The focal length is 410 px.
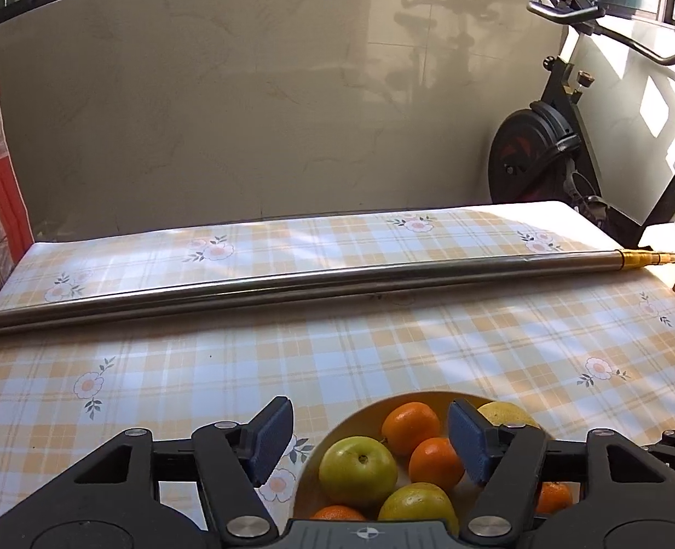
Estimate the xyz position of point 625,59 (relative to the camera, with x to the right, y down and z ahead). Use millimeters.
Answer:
(971, -783, 1022)

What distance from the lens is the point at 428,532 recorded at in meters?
0.056

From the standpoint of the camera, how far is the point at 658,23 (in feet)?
2.862

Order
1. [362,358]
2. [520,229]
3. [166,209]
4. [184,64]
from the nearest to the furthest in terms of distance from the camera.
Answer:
[362,358], [520,229], [184,64], [166,209]

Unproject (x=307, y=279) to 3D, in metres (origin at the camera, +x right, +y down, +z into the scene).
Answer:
(-0.030, 0.004, 0.410)

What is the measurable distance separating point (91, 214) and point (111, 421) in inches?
65.77

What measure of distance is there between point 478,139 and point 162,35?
1376 millimetres

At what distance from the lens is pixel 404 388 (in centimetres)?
33.2

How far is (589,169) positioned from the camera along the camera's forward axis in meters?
1.030

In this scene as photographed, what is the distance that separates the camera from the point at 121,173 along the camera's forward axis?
1.561 m

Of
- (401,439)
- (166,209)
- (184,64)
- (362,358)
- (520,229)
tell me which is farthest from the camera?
(166,209)

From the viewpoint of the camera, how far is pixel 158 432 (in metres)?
0.288

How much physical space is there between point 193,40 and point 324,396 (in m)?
1.518

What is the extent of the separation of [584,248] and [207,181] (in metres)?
1.482

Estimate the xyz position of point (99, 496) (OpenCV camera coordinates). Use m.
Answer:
(-0.047, 0.041, 0.061)

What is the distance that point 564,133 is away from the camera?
1.079 m

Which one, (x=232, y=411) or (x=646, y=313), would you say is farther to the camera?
(x=646, y=313)

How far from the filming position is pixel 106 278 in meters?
0.461

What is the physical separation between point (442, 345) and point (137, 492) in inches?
13.37

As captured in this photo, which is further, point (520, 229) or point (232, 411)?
point (520, 229)

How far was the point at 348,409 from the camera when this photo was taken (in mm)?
315

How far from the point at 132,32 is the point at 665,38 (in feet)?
6.229

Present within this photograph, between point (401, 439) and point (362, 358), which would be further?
point (362, 358)
